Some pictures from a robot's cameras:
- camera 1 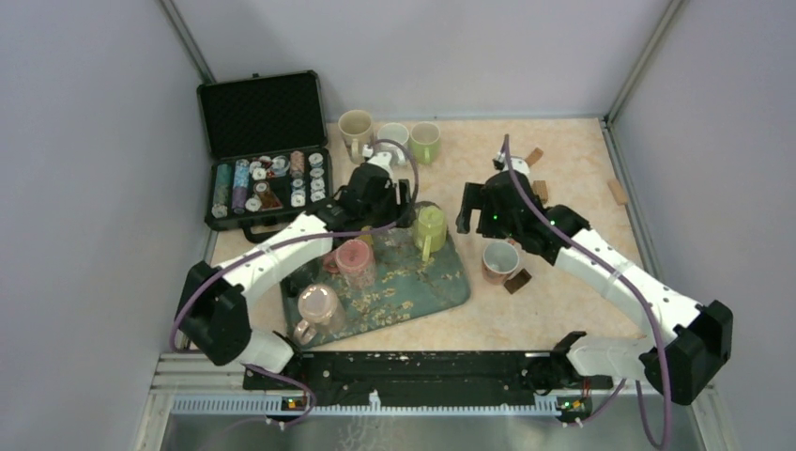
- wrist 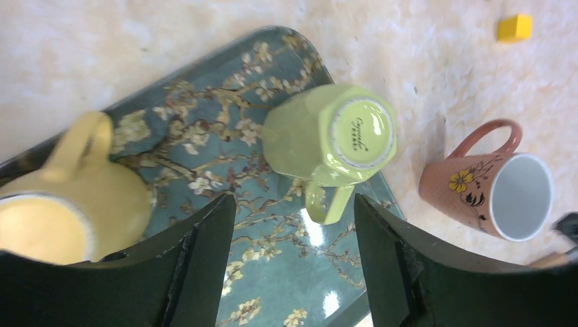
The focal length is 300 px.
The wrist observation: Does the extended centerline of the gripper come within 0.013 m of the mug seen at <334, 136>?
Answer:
Nope
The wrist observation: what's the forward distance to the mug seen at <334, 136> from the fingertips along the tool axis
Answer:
0.051 m along the approach axis.
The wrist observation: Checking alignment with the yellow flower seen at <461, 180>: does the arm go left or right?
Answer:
Should be right.
